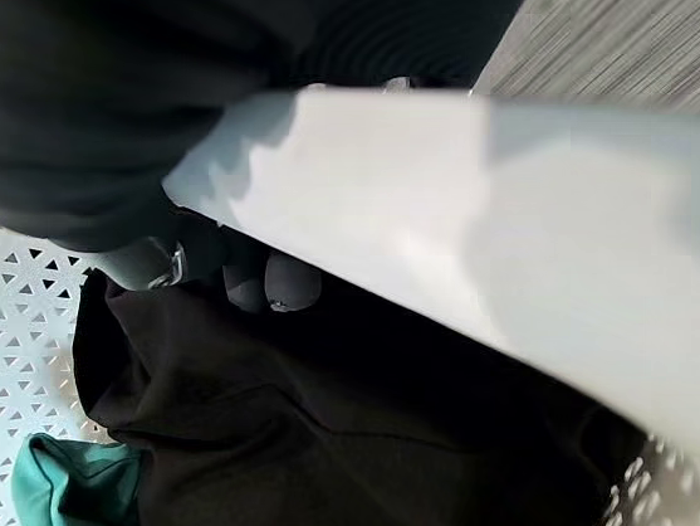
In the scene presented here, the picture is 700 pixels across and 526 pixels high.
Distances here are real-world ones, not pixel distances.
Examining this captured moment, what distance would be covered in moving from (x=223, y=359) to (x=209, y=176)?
0.065 meters

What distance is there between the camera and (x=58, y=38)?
0.139ft

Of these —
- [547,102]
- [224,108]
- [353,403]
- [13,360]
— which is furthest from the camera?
[13,360]

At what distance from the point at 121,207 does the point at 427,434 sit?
3.46 inches

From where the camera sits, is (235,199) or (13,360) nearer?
(235,199)

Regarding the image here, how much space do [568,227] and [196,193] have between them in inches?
2.48

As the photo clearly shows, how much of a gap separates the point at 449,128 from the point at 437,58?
0.030 meters

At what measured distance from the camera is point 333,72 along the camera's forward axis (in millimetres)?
67

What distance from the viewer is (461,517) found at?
98 mm

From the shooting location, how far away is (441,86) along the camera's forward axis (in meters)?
0.073

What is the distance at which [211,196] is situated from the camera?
7.5cm

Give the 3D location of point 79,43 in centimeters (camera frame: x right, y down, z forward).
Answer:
(-3.0, -2.4, 4.4)

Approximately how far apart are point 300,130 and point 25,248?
15.7 centimetres

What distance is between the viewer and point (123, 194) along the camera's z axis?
0.067 metres

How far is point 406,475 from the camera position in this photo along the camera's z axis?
10.2 centimetres

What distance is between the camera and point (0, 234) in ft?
0.468

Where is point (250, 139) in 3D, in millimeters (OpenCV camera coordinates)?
(-16, -20, 64)

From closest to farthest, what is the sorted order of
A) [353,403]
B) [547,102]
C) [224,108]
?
[547,102], [224,108], [353,403]

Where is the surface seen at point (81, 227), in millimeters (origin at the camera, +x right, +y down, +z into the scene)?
(-49, -7, 69)

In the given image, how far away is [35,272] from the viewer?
15.7 centimetres

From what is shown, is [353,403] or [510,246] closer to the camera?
[510,246]

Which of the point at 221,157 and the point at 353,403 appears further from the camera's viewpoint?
the point at 353,403
